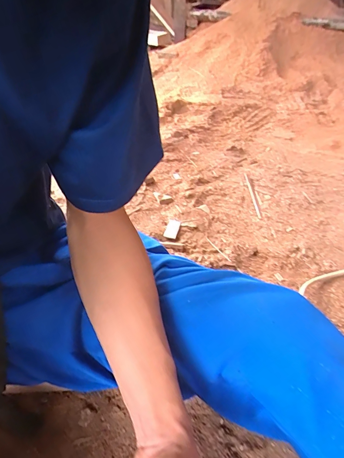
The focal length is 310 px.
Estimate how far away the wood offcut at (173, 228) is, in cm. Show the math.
Edge pixels: (175, 220), (168, 239)
Real size ≈ 4.8 cm
Apparent size = √((175 - 168)² + (239 - 220)²) = 20 px
Distance from the camera = focal length × real size / apparent size = 310 × 4.8 / 20 = 74.4 cm
